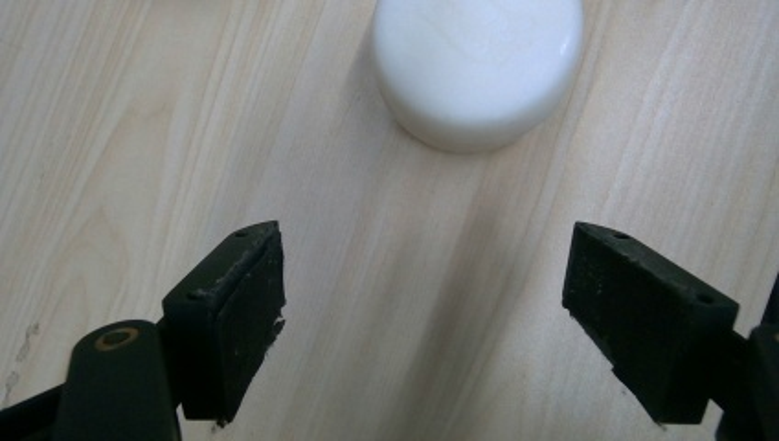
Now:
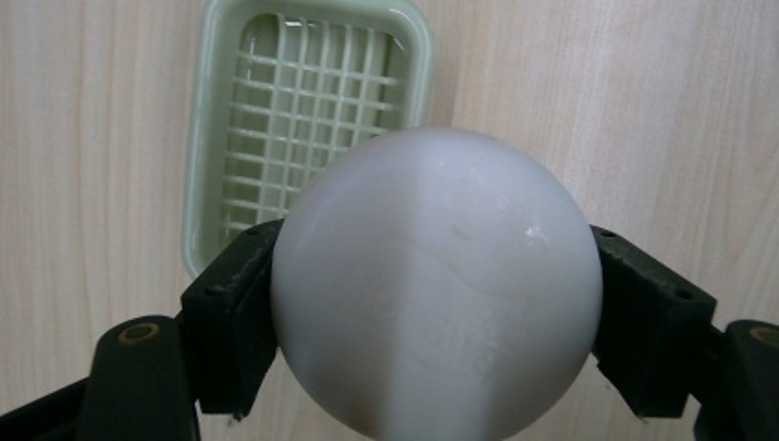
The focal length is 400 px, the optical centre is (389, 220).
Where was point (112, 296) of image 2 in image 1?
out of view
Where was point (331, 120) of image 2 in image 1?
out of view
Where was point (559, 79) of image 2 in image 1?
out of view
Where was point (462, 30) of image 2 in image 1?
out of view
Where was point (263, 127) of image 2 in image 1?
out of view
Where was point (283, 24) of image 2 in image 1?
out of view
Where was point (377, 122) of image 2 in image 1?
out of view
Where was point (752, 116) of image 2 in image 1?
out of view
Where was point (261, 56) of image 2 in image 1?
out of view
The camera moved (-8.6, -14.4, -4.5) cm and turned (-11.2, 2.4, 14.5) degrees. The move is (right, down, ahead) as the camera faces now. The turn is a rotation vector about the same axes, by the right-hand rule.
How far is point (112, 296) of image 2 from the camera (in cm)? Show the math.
In image 1: out of view, so can't triangulate
Depth by eye ≈ 19.8 cm
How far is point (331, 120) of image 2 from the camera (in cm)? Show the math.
In image 1: out of view, so can't triangulate
Depth by eye ≈ 15.8 cm
